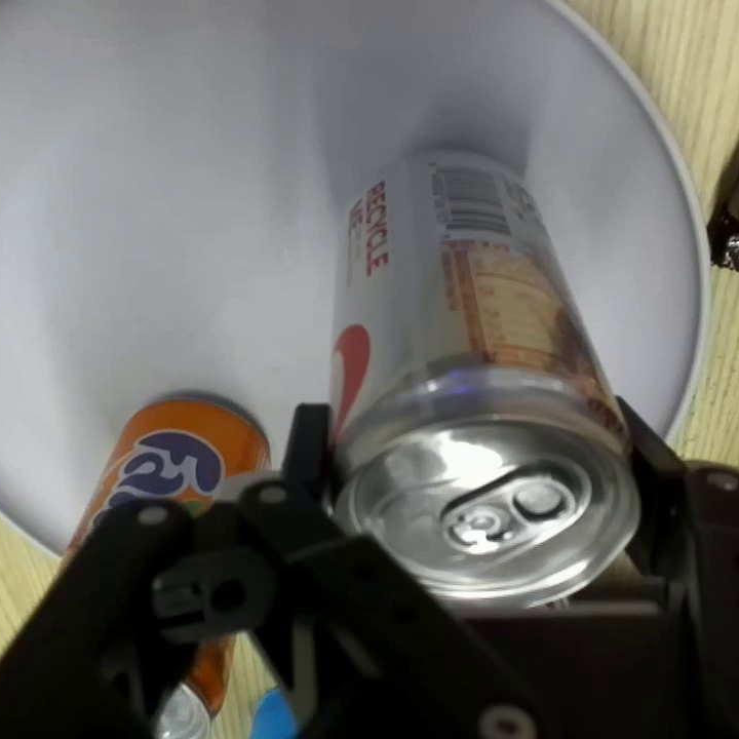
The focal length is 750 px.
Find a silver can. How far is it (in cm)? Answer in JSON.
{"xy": [445, 329], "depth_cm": 14.1}
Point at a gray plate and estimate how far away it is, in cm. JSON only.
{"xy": [119, 237], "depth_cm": 23.8}
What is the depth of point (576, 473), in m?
0.132
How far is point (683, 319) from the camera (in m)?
0.230
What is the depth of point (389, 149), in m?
0.217
